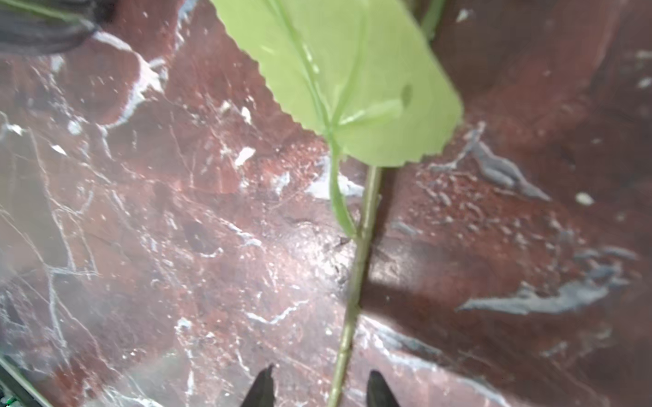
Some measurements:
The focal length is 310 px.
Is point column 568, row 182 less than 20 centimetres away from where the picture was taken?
yep
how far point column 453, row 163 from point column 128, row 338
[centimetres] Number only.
22.7
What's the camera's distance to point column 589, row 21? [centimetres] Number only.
6.5
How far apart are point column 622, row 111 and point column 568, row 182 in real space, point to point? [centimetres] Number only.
1.6
